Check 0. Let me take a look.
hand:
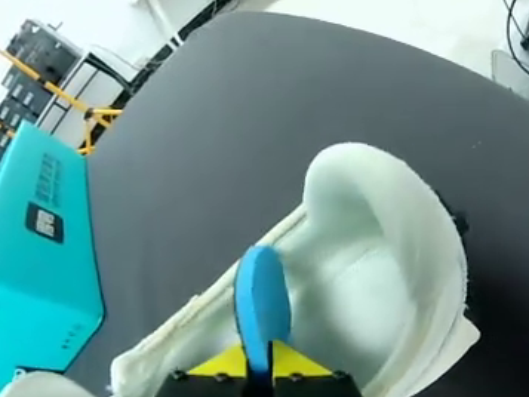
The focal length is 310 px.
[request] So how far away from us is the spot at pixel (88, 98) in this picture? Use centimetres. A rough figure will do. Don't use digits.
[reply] Two hundred fifty-five centimetres.
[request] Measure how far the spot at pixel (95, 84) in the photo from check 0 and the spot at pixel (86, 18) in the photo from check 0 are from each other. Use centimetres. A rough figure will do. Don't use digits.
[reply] Sixty-seven centimetres.
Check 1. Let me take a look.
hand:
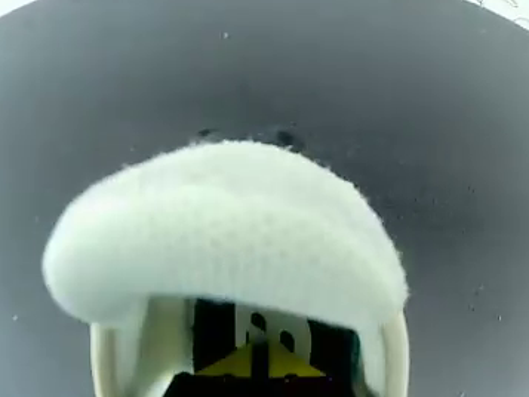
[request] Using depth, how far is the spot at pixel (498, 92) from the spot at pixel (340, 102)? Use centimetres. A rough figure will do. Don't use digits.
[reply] Eleven centimetres.
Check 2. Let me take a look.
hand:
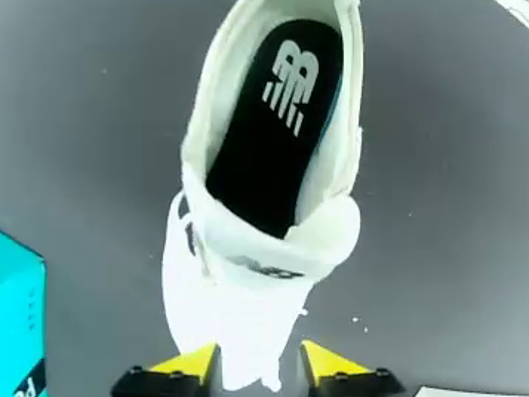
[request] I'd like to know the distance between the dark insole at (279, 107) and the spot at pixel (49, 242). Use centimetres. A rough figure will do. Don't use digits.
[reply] Twenty-four centimetres.
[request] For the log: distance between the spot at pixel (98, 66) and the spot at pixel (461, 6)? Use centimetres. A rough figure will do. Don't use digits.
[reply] Thirty-four centimetres.
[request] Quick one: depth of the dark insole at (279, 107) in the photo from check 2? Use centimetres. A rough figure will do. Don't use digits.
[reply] Nineteen centimetres.
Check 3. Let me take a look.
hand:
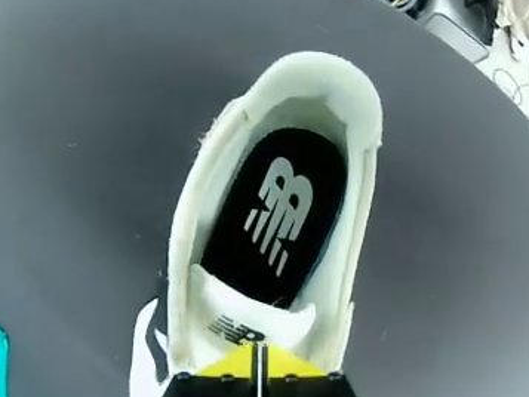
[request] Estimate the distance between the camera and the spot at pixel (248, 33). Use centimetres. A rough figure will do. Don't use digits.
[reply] Twenty-one centimetres.
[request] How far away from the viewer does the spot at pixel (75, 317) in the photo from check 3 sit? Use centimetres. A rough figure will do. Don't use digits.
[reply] Twenty centimetres.
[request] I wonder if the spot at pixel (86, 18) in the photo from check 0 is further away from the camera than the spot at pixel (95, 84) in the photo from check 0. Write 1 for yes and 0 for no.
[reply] 0
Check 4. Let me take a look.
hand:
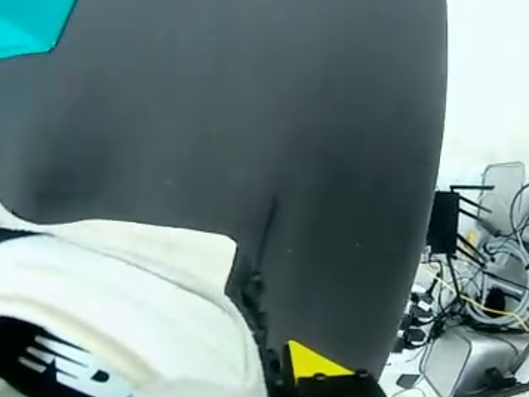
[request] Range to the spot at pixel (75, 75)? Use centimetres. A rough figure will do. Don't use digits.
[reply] Twenty-six centimetres.
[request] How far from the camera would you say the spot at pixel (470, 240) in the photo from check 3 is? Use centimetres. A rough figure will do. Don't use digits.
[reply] Twenty-two centimetres.
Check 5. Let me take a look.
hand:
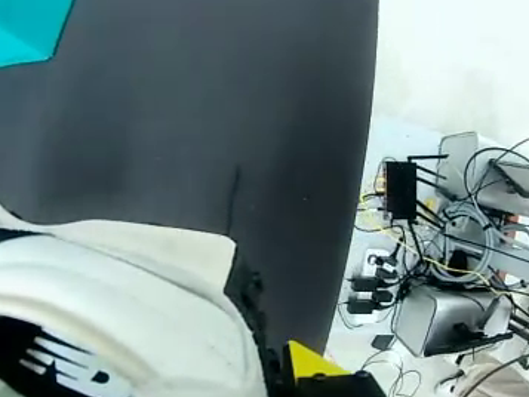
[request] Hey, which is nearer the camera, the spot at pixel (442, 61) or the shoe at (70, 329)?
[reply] The shoe at (70, 329).
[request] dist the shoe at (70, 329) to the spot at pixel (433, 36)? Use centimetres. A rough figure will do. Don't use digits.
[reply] One hundred fifty-two centimetres.
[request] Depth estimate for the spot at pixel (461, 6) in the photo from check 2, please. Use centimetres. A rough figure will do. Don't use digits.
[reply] Twenty-one centimetres.
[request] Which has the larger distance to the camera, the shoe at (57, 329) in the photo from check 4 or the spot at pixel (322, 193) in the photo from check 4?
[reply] The spot at pixel (322, 193) in the photo from check 4.
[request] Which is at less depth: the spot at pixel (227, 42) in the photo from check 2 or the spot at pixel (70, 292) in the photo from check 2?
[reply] The spot at pixel (227, 42) in the photo from check 2.
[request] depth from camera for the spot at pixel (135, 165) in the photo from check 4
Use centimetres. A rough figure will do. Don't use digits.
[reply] Twenty-six centimetres.
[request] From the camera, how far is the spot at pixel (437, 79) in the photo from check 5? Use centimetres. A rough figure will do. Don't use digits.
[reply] One hundred eleven centimetres.
